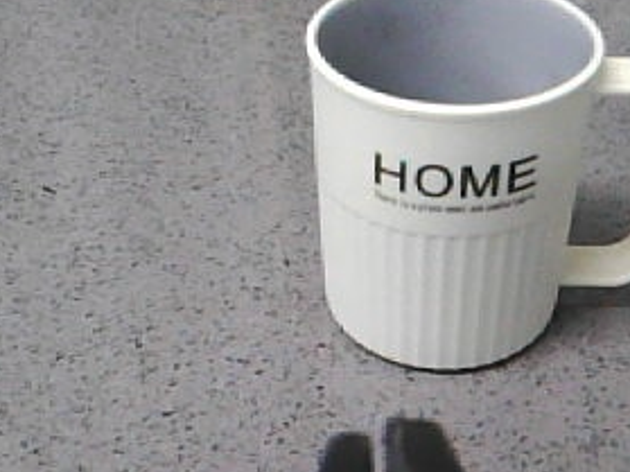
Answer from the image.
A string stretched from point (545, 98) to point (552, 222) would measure 0.045 meters.
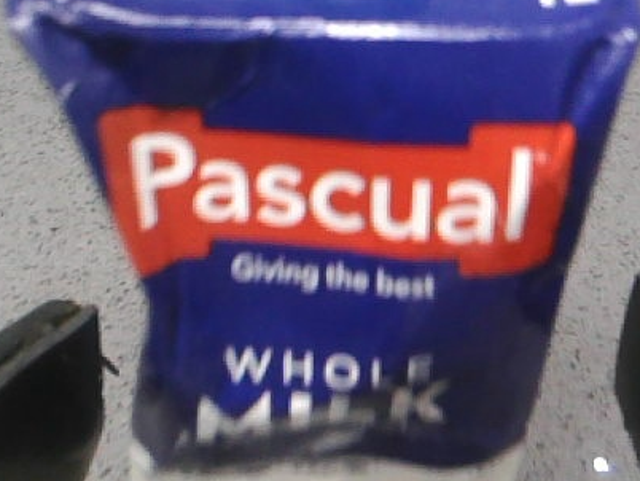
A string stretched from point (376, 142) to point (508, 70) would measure 0.017 meters.
